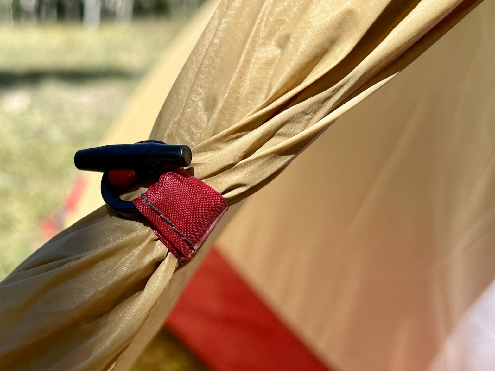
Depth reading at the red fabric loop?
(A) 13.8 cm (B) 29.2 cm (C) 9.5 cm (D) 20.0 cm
D
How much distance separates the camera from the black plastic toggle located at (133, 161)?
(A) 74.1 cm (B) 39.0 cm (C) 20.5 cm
C
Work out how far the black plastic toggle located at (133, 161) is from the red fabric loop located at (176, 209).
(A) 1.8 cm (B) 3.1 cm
A
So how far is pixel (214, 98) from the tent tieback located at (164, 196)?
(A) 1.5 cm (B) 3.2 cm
B
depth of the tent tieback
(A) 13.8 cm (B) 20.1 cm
B
